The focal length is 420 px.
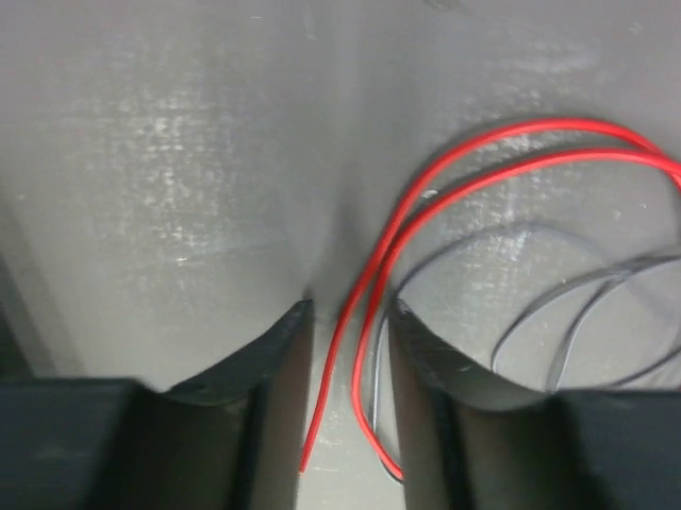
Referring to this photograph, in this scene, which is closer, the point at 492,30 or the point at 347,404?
the point at 492,30

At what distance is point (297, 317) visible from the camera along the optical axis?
0.403ft

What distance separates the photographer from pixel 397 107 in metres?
0.121

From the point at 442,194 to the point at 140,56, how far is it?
0.316ft

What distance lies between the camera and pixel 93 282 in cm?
14.5

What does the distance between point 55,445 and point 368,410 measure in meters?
0.156

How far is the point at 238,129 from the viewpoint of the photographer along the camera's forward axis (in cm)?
12.3

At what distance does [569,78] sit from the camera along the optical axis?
11.7 cm

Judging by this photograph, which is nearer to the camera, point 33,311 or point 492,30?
point 492,30

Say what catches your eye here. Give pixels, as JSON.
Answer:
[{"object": "thin dark cable", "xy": [527, 227]}]

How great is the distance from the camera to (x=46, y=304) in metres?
0.149

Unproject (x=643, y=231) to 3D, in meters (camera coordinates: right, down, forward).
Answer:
(0.100, -0.008, 0.139)

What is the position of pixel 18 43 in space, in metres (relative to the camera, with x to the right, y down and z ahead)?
(-0.089, -0.058, 0.112)

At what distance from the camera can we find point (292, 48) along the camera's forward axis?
113 millimetres

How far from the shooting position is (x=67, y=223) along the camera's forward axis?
0.135 m

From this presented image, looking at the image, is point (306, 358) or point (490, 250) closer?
point (306, 358)

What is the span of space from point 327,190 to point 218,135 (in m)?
0.036

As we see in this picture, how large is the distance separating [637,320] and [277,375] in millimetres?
144
